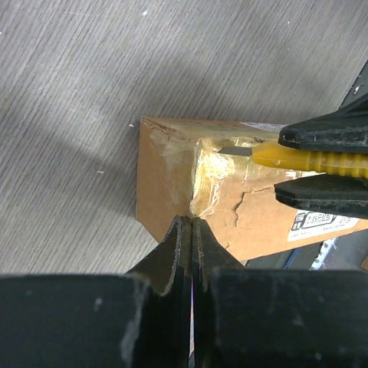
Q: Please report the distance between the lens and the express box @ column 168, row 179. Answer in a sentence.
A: Seen from the camera, the express box @ column 168, row 179 lies at a depth of 15.9 centimetres.
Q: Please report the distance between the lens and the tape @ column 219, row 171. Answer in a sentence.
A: Seen from the camera, the tape @ column 219, row 171 lies at a depth of 14.0 centimetres.
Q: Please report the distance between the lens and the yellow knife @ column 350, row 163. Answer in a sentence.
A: Seen from the camera, the yellow knife @ column 350, row 163 lies at a depth of 9.4 centimetres.
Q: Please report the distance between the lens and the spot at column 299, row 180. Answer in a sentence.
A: Seen from the camera, the spot at column 299, row 180 lies at a depth of 10.8 centimetres.
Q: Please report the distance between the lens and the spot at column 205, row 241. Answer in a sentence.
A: Seen from the camera, the spot at column 205, row 241 lies at a depth of 10.5 centimetres.
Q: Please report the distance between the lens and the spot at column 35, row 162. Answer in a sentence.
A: Seen from the camera, the spot at column 35, row 162 lies at a depth of 17.0 centimetres.
